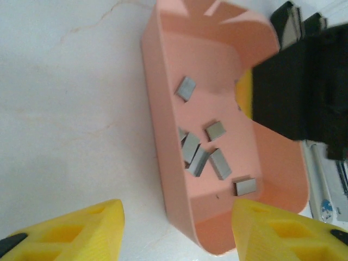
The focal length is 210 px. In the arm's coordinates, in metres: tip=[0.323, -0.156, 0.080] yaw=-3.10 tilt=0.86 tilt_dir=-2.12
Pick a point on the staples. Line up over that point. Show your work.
Staples: pixel (201, 155)
Where the gripper would land: (126, 199)
Offset right in the picture ≈ 0.063 m
Offset up in the picture ≈ 0.033 m
Picture right, in the arm's axes = (cos(yaw), sin(yaw)) = (cos(-3.10), sin(-3.10)) = (-0.999, -0.042)
Picture up, in the arm's axes = (-sin(yaw), cos(yaw)) = (0.042, -0.999)
Move = offset right * picture right + offset up * picture up = 0.063 * (-0.999, -0.042) + 0.033 * (0.042, -0.999) = (-0.062, -0.036) m
New position = tip + move = (0.323, -0.156) + (-0.062, -0.036) = (0.261, -0.192) m
Distance to move = sqrt((-0.062)^2 + (-0.036)^2) = 0.072 m
Lined up already (within 0.02 m)? 0.072 >= 0.02, so no
